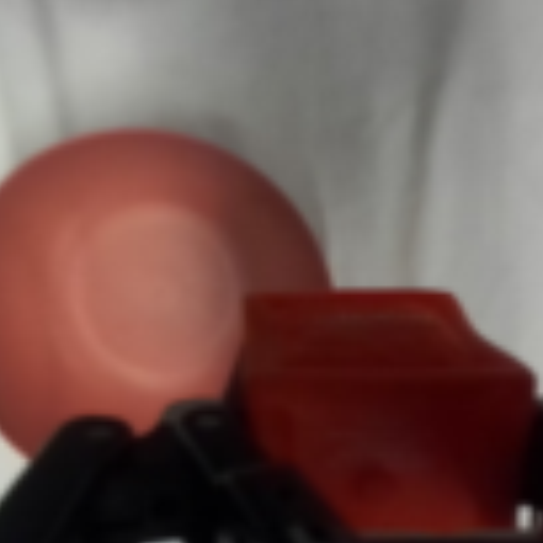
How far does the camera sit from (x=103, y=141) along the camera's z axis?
27.0 centimetres

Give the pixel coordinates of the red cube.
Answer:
(385,407)

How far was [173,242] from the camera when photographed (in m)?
0.334

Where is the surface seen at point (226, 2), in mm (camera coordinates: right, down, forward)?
(-22, -129, 311)

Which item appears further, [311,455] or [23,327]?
[23,327]

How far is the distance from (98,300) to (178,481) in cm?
24.4

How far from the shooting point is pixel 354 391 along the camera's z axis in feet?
0.379

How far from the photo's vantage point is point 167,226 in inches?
13.11

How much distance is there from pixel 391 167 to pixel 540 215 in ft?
0.262

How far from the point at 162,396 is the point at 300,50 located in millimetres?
194

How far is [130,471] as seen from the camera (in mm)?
108

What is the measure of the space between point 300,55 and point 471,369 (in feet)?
0.768

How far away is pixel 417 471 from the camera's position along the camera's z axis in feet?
0.392

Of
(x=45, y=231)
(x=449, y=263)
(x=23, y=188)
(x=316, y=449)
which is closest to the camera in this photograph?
(x=316, y=449)

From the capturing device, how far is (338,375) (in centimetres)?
11.6

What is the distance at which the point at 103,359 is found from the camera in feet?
1.132

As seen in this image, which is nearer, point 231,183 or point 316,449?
point 316,449

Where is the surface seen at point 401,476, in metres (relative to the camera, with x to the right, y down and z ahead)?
(0.024, 0.038, 0.120)
